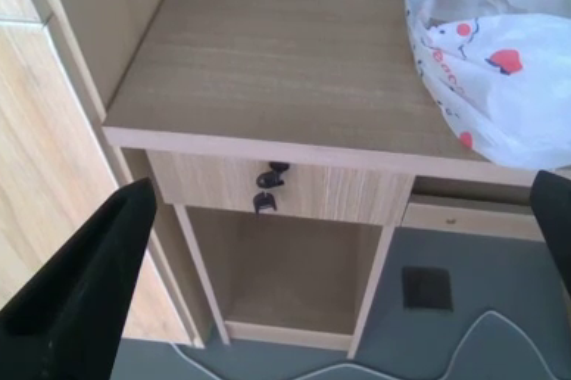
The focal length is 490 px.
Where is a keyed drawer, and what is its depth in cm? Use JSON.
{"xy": [327, 193], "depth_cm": 54.7}
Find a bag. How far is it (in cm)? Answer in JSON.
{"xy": [536, 84], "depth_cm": 39.2}
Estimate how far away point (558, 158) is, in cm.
44.0
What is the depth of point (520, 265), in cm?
115.8
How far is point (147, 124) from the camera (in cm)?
48.3
